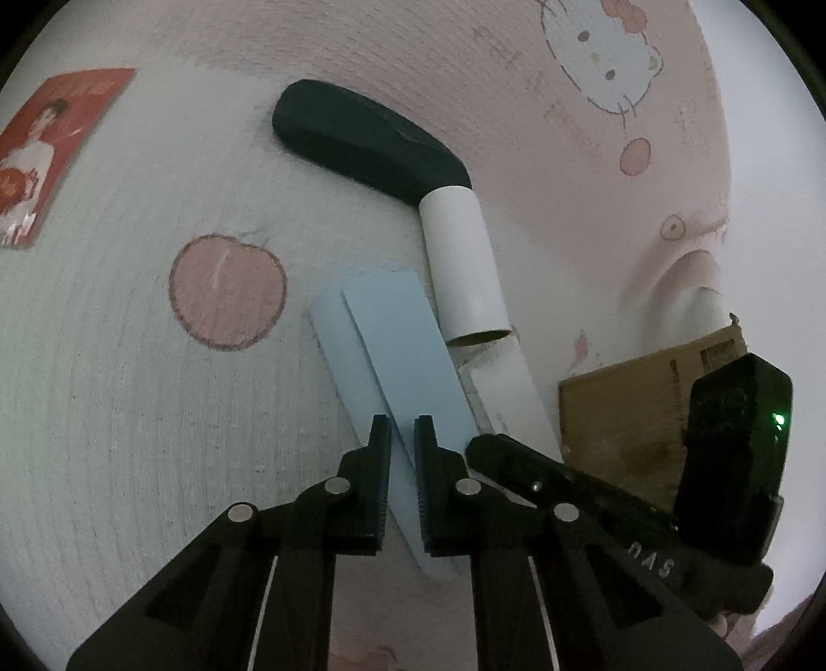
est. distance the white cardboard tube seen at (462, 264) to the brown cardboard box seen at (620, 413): 8 in
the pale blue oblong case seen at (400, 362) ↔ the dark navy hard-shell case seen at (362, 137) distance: 5 in
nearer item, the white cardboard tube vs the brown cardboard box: the white cardboard tube
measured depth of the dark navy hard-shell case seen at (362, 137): 6 in
